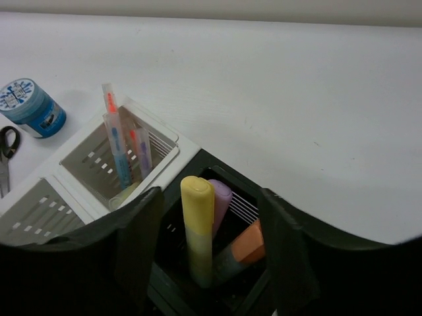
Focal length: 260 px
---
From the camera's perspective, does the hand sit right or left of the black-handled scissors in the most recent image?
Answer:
right
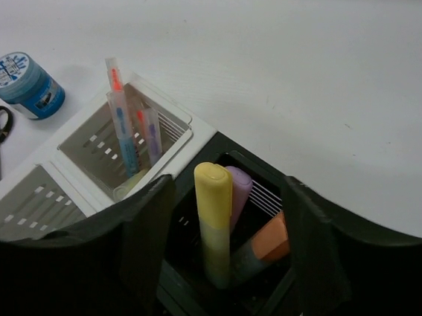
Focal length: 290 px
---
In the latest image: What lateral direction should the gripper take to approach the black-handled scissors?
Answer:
left
